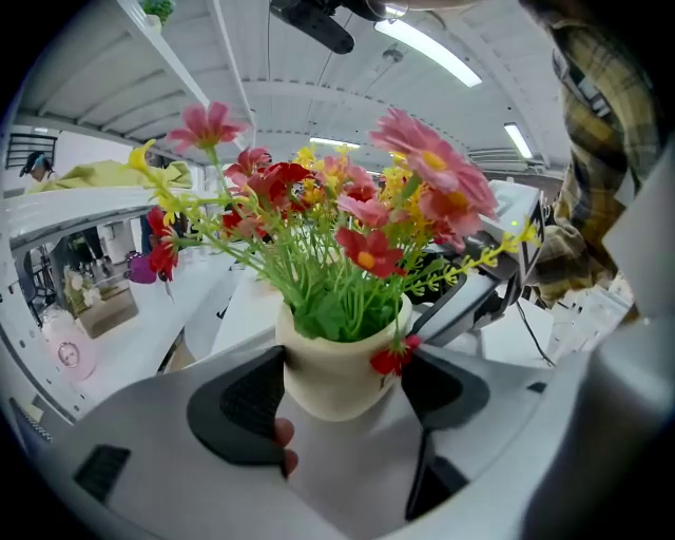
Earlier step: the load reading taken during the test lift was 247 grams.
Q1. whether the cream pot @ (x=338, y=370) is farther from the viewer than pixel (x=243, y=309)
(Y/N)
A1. N

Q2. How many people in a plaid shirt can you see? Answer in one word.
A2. One

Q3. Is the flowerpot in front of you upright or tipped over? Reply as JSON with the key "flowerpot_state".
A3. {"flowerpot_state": "upright"}

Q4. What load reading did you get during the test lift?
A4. The load reading during the test lift was 247 grams.

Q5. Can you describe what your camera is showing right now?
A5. A cream pot of red, pink and yellow flowers sits between the black-padded jaws of a gripper, in a bright white room with shelves on the left and a person in a plaid shirt on the right.

